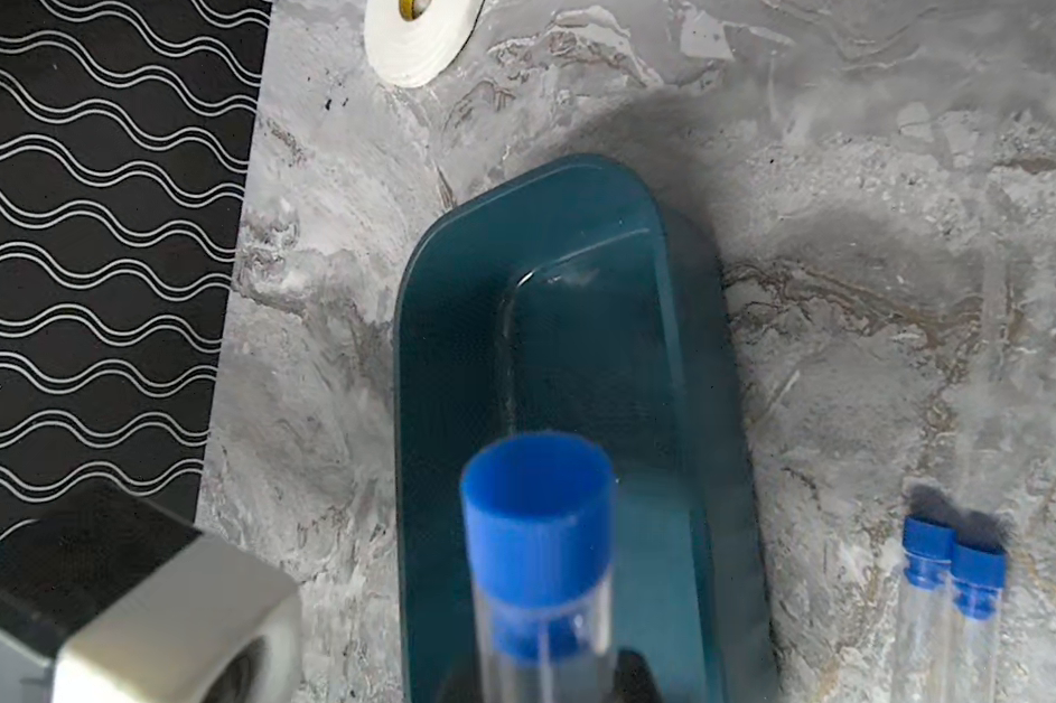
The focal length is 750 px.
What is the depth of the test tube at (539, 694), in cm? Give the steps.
Physical span: about 1.3 cm
Endpoints: (485, 695), (608, 694)
Apparent span = sqrt((608 - 485)^2 + (695 - 694)^2) = 123 px
Distance = focal length * physical span / apparent span = 750 * 1.3 / 123 = 7.9 cm
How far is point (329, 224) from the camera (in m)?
0.561
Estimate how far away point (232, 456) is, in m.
0.616
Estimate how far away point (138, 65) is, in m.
0.673
